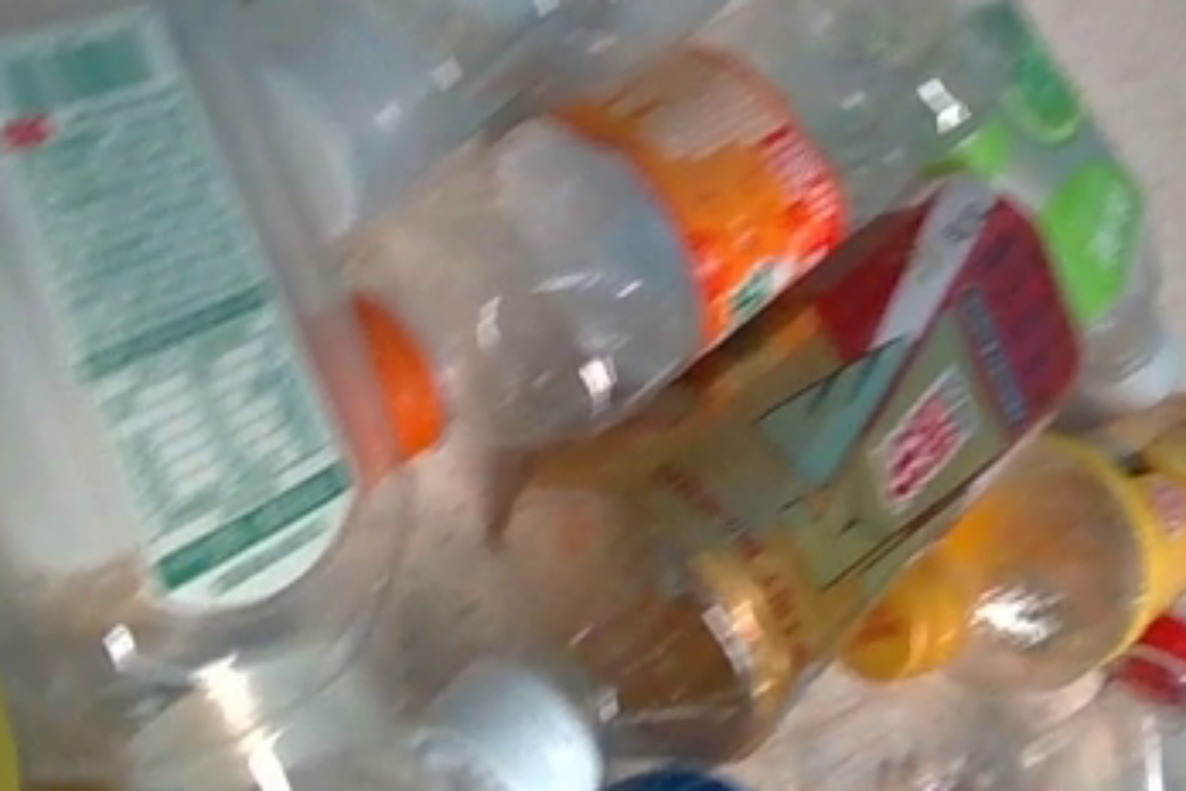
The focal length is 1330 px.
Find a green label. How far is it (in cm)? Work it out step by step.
Position in the image: (172, 311)
Opposite edges: (61, 29), (275, 590)
Size in the image = sqrt((275 - 61)^2 + (590 - 29)^2) = 600 px
Actual size ≈ 7.6 cm
Distance from the camera = focal length * actual size / size in the image = 1330 * 7.6 / 600 = 16.8 cm
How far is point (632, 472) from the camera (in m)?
0.24
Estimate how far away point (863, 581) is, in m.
0.25
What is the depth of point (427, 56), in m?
0.23
